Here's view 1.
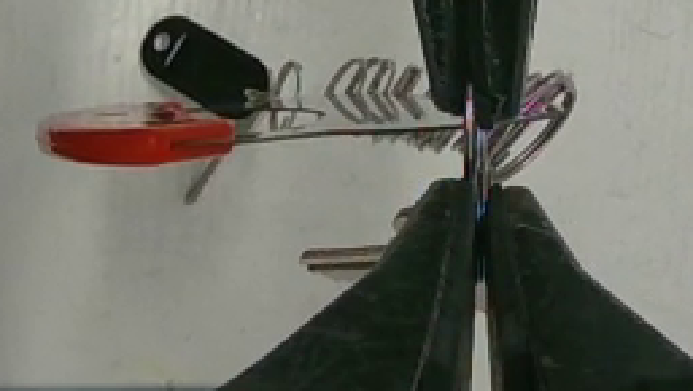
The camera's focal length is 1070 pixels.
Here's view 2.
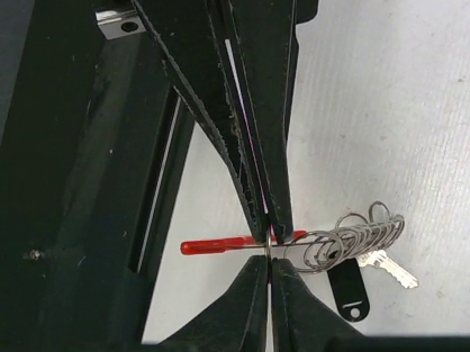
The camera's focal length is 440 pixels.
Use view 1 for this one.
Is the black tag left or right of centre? left
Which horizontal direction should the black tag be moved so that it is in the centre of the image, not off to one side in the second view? left
